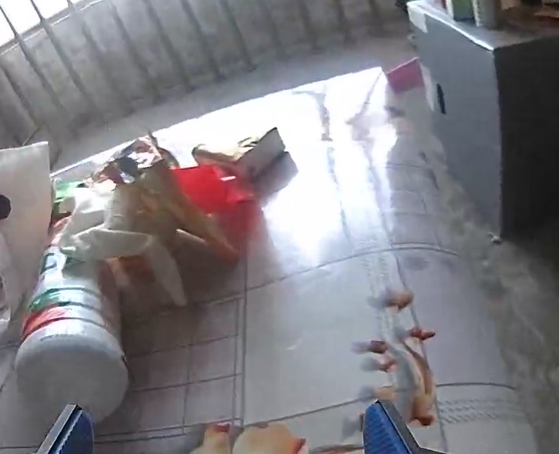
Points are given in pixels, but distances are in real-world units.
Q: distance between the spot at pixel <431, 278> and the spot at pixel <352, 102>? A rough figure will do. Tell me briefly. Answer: Looks like 254 mm.
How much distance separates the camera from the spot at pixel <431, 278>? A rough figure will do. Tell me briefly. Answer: About 274 mm from the camera.
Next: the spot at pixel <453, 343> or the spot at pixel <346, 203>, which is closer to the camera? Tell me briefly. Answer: The spot at pixel <453, 343> sits closer.
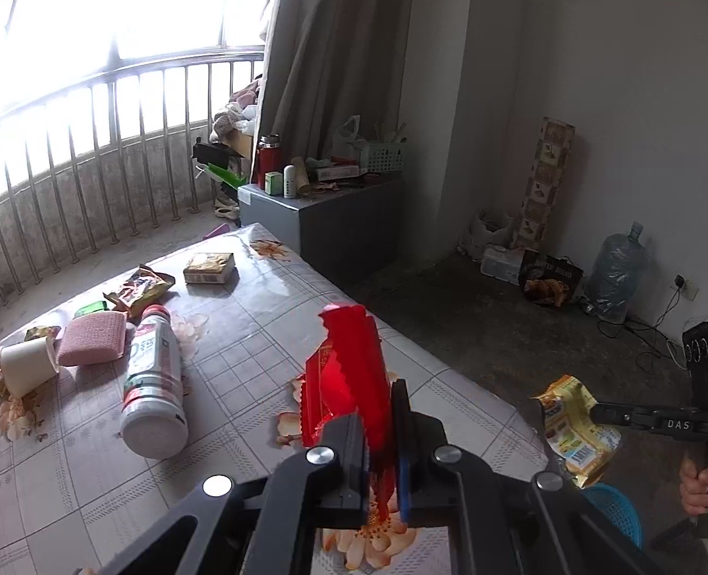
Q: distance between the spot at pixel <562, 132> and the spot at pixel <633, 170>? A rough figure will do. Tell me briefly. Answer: Looks like 425 mm.
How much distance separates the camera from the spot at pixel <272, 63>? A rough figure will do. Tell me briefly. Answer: About 926 mm from the camera.
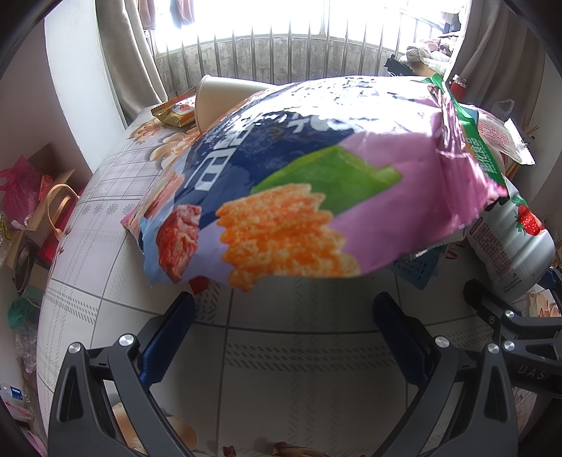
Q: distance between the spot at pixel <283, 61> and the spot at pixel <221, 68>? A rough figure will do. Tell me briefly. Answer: Looks like 537 mm.
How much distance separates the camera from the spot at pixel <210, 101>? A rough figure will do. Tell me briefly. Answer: About 186 mm from the camera.
